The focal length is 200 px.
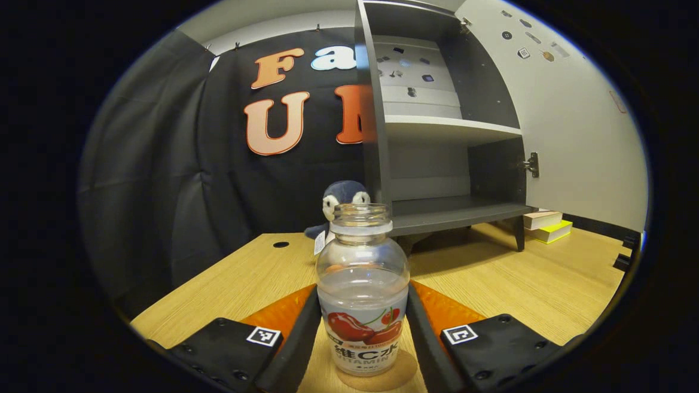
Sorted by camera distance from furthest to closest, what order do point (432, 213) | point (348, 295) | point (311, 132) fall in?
point (311, 132) → point (432, 213) → point (348, 295)

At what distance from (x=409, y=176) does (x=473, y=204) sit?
0.730 feet

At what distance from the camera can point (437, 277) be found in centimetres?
32.9

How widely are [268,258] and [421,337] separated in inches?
21.00

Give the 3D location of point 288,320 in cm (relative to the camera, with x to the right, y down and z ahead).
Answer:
(-3.7, 8.2, 8.5)

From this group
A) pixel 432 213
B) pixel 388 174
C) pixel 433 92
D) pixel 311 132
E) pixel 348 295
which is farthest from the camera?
pixel 311 132

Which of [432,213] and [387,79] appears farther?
[387,79]

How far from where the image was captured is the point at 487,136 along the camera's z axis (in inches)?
13.52

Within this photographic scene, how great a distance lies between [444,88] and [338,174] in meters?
0.570

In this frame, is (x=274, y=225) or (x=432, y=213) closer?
(x=432, y=213)

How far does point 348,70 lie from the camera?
0.725 metres

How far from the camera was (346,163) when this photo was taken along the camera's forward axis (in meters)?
0.739

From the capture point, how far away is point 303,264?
1.538 feet

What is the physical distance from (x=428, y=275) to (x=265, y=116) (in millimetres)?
900

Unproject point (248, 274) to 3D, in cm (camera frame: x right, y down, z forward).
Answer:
(-25.5, 21.9, 39.2)

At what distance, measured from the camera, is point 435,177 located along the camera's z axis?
561mm

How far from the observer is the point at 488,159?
0.446 meters

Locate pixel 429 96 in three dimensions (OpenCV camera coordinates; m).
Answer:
(0.272, -0.399, 0.542)

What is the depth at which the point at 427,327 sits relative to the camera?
7.2 cm

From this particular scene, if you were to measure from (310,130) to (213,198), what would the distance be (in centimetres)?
58.1

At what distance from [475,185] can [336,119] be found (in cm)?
59.8

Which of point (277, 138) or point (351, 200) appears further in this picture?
point (277, 138)

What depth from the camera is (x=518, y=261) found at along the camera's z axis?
29.0 centimetres
